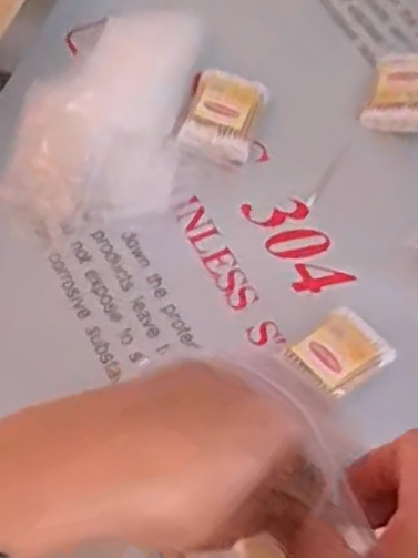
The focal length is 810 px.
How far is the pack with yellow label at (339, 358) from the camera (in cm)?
55.0
